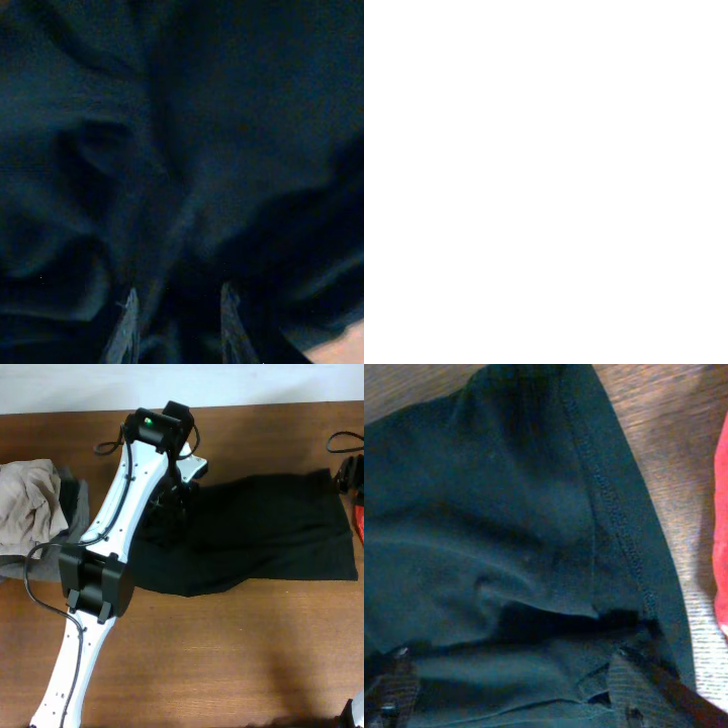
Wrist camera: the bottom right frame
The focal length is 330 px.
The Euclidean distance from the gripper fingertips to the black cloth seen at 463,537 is 0.11 m.
